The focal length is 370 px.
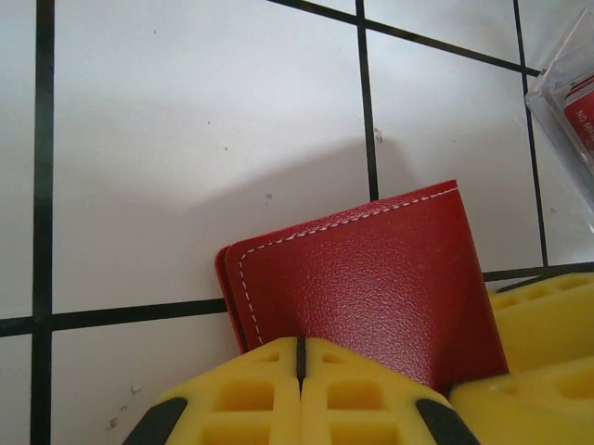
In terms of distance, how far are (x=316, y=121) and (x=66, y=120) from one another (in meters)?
0.074

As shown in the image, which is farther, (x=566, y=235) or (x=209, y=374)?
(x=566, y=235)

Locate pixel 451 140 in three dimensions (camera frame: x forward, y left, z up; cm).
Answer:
(15.3, -6.6, 3.5)

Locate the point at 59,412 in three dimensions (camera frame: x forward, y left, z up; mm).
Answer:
(85, 55, -44)

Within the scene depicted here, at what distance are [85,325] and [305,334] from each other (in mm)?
54

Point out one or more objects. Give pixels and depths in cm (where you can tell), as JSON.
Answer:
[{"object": "red credit card", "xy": [582, 117], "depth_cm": 17.6}, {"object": "clear box", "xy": [566, 83]}]

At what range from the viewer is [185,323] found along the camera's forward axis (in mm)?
100

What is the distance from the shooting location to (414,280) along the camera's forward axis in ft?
0.330

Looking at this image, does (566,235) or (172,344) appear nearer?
(172,344)

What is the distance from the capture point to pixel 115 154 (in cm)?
9.6

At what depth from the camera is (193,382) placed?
6.9cm

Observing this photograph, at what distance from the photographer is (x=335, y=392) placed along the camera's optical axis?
0.069 metres

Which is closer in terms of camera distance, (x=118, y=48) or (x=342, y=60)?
(x=118, y=48)

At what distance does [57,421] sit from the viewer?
0.085m

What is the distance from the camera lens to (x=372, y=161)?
0.134 metres

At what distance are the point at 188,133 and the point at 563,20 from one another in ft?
0.734

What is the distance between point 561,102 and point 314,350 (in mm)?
178

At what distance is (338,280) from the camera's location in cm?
9.5
